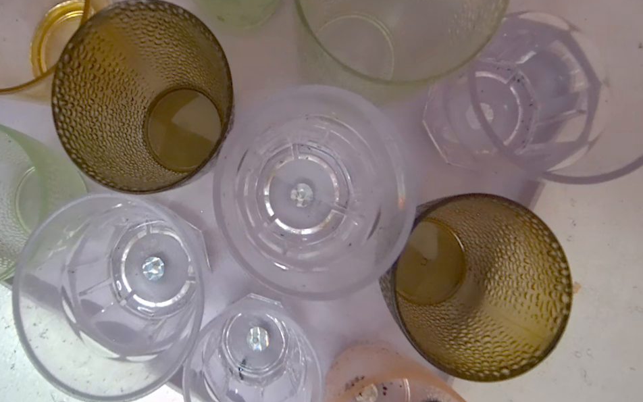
The depth of the surface at (130, 29) is 7.6 inches.
Depth comparison of the surface at (46, 237) and the surface at (638, 369): the farther is the surface at (638, 369).
Compared with the surface at (227, 80), the surface at (525, 246) is farther from the lens by 1.9 inches.
Going straight from the surface at (130, 29) to the surface at (227, 80) covers 2.2 inches.
The picture puts the surface at (579, 83) at a depth of 9.9 inches.
The surface at (512, 311) appears at a camera distance of 9.4 inches.
